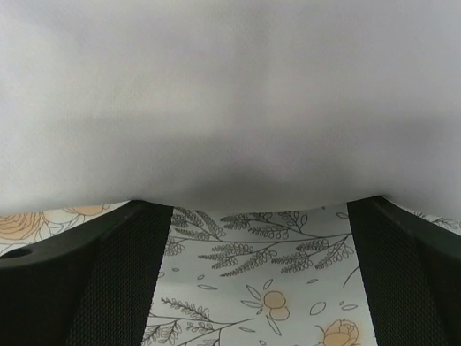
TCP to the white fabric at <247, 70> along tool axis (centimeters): 1.7
